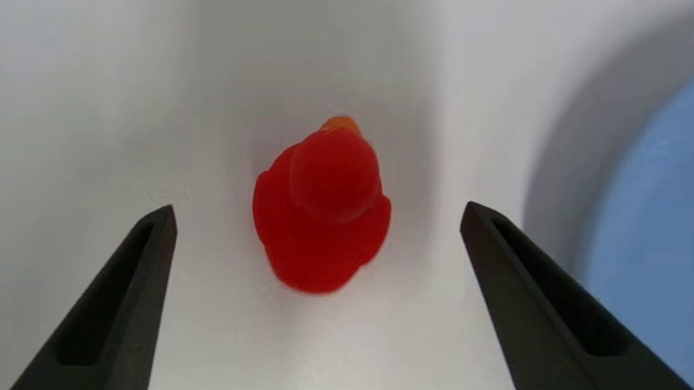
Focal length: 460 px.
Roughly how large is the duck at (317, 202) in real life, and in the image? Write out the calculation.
Actual span ≈ 4.7 cm
Opposite edges: (282, 152), (362, 266)
Span in the image = √((362 − 282)² + (266 − 152)²) = 139 px
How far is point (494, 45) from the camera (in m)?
0.171
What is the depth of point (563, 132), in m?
0.172
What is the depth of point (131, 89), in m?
0.166
